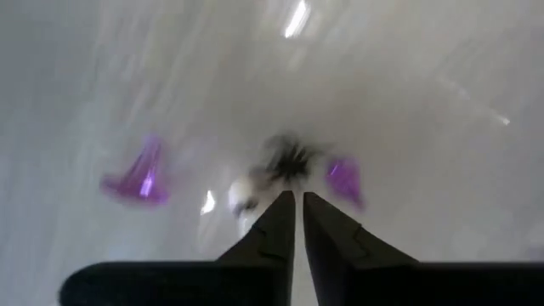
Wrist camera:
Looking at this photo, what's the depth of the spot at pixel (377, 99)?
11.1 cm.
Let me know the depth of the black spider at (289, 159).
11.6 cm.
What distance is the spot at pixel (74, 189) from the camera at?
10.8 cm.
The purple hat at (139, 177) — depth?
10.9 cm.
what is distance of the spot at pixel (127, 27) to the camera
8.7 cm.
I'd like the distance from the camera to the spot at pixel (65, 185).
10.6 cm.
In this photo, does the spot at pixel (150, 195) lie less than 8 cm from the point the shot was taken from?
No.
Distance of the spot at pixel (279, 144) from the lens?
11.3 cm.
